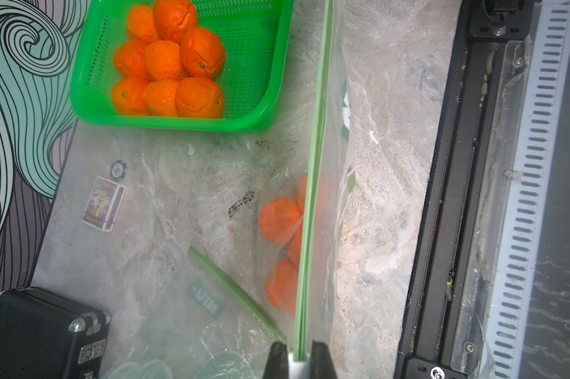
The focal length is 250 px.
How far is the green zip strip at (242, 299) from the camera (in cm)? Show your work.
Actual size ≈ 21.7 cm
Edges: (190, 247), (286, 343)
Size in the image = sqrt((286 - 190)^2 + (343 - 247)^2) = 136 px
Distance = focal length * actual size / size in the image = 250 * 21.7 / 136 = 39.9 cm
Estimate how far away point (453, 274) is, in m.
0.338
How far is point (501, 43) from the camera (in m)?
0.351
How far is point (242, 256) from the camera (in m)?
0.412
